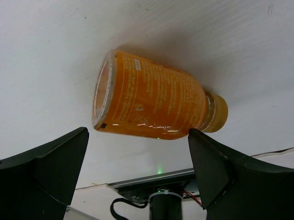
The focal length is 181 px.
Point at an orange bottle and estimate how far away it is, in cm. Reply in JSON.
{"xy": [151, 103], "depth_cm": 13.1}
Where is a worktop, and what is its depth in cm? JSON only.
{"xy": [55, 55], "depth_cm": 16.9}
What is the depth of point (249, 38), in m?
0.14
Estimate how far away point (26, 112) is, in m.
0.23
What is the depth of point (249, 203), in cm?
6.3
